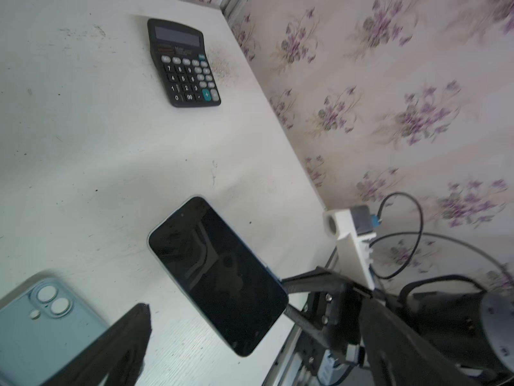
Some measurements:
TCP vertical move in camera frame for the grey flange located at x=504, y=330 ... Down.
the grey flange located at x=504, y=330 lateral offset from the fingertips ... 20 centimeters right.
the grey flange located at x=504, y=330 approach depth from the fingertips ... 5 centimeters.
